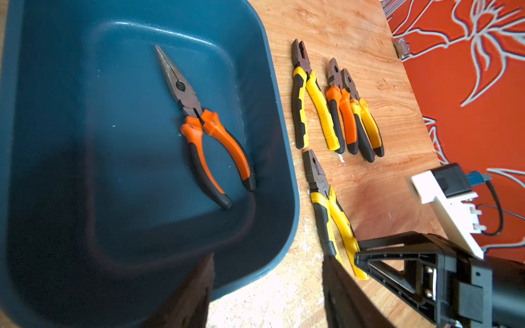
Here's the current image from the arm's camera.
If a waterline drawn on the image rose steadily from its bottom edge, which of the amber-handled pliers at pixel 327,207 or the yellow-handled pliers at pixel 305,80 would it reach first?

The amber-handled pliers

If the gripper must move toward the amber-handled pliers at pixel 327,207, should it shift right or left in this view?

Right

